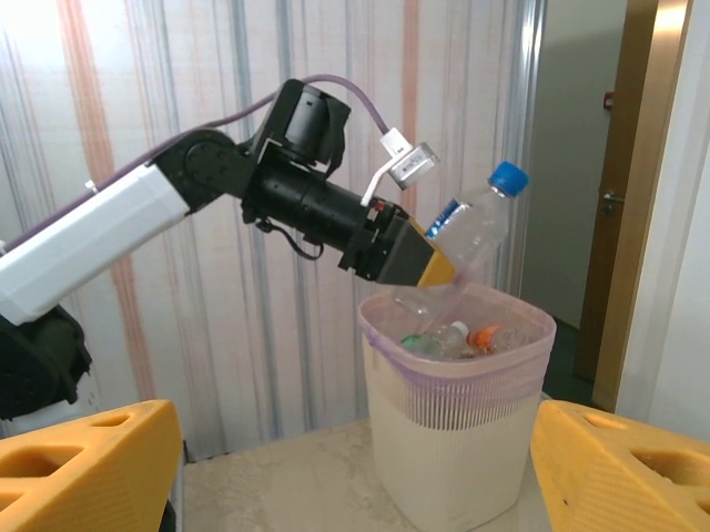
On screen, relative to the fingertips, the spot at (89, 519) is lower.
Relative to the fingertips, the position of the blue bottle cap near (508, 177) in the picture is higher.
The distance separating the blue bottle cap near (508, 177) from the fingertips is 346 mm.
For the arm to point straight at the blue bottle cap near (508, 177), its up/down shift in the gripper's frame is 35 mm down.
